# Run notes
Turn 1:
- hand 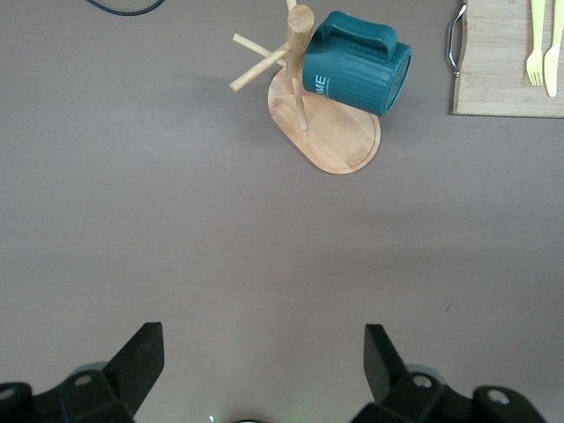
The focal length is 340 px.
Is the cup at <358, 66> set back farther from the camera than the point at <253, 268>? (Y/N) N
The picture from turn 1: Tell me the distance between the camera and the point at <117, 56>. roughly 0.584 m
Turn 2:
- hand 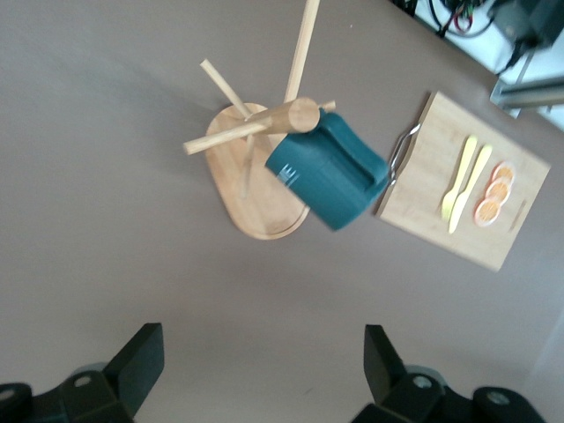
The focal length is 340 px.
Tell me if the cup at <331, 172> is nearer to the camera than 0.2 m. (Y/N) N
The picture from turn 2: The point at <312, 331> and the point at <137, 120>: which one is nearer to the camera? the point at <137, 120>
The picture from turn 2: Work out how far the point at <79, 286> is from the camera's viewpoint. roughly 0.496 m
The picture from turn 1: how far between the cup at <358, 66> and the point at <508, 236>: roughly 0.491 m
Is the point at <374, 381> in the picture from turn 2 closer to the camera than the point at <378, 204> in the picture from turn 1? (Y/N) Y
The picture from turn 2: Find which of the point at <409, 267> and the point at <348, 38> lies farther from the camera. the point at <409, 267>
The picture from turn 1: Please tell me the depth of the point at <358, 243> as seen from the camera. roughly 0.636 m
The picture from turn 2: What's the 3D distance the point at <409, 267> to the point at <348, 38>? roughly 0.428 m
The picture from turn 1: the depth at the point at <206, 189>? roughly 0.619 m
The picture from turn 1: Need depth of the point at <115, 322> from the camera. roughly 0.654 m
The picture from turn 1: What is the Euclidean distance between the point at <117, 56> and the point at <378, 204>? roughly 0.526 m
